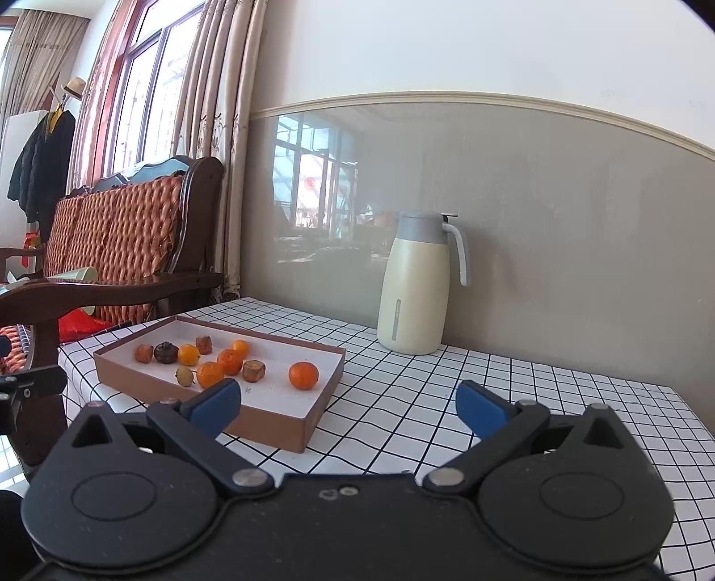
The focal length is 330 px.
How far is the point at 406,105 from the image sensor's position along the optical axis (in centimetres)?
67.4

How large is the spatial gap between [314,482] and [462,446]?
360mm

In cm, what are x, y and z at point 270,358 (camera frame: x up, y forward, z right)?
(-8.9, 53.9, -13.0)

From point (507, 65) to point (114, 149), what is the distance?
219.9cm

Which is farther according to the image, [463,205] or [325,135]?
[325,135]

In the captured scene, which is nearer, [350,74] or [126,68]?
[350,74]

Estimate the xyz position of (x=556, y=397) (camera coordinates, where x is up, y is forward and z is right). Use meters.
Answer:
(-0.158, 0.475, 0.353)

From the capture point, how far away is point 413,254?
59.7cm

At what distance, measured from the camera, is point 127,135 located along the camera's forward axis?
5.298 feet

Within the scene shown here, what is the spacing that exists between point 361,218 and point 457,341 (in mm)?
362

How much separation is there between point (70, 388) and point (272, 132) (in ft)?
2.668

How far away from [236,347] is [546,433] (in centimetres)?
50.7

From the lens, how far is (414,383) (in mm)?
519

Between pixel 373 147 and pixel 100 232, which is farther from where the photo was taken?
pixel 100 232

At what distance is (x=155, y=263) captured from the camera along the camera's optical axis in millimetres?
811

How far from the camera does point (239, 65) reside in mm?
800

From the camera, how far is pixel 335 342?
66.2 centimetres

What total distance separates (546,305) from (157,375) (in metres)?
0.732

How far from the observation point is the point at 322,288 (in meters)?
0.854

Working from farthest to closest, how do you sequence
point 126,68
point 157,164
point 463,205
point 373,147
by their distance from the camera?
point 126,68 → point 157,164 → point 373,147 → point 463,205

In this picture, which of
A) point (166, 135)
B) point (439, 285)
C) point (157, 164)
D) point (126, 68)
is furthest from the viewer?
point (126, 68)

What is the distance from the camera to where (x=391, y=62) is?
0.679 m

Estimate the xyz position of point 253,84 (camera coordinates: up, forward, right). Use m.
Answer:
(0.690, 0.854, -0.300)
